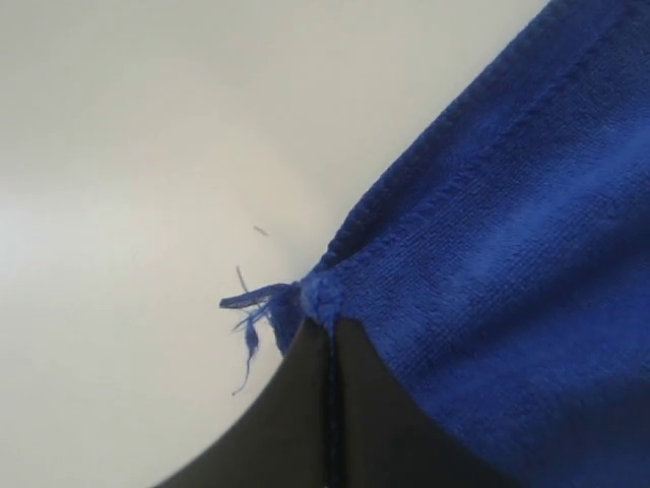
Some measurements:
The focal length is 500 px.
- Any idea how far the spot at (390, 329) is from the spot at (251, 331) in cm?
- 5.9 cm.
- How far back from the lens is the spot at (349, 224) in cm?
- 17.7 cm.
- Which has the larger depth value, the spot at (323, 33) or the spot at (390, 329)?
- The spot at (323, 33).
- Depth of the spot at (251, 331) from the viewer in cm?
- 19.2 cm.
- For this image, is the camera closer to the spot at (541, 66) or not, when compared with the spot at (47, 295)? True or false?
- True.
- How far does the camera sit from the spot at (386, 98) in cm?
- 18.0 cm.
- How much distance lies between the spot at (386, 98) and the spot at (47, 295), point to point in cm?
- 17.1 cm.
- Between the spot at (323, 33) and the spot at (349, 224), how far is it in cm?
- 7.3 cm.
